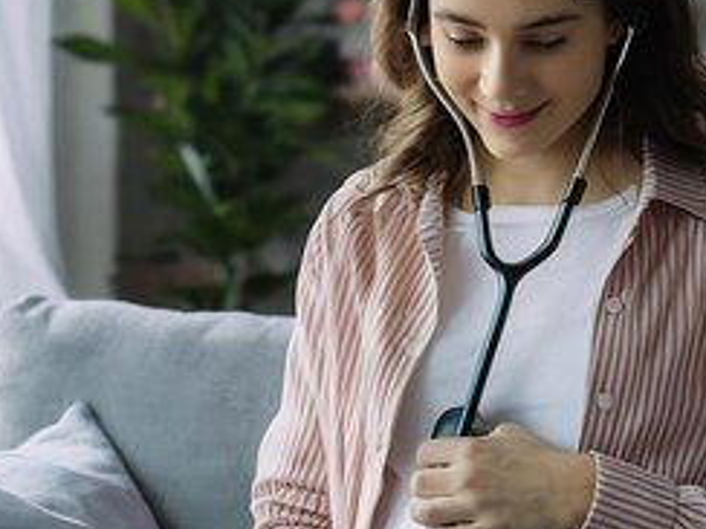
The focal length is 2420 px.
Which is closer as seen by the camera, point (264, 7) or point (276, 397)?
point (276, 397)

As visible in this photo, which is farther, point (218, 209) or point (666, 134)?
point (218, 209)

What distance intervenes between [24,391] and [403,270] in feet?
1.84

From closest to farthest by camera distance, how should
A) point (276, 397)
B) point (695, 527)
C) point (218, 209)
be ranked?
point (695, 527), point (276, 397), point (218, 209)

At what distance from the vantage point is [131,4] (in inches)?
164

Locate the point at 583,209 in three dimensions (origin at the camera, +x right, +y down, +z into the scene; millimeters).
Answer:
(176, -42, 1847)

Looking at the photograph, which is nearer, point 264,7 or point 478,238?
point 478,238

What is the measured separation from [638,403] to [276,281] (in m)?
2.55

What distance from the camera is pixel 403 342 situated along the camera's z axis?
182 cm

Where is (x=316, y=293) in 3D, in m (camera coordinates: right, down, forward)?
(-0.03, 0.02, 1.93)

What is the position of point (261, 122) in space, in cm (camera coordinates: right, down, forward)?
(-16, -25, 422)

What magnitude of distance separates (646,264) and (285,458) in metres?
0.33

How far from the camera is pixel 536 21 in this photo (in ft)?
5.67

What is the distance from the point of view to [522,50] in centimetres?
174

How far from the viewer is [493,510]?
5.48 ft

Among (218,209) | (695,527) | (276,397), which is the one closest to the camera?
(695,527)

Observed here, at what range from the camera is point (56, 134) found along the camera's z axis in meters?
4.34

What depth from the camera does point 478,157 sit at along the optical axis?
75.7 inches

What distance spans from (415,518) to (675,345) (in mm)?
231

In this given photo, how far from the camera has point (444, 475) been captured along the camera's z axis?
1692 millimetres

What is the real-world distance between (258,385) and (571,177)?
43cm

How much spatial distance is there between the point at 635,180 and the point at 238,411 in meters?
0.49

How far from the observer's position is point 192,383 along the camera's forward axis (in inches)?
86.4
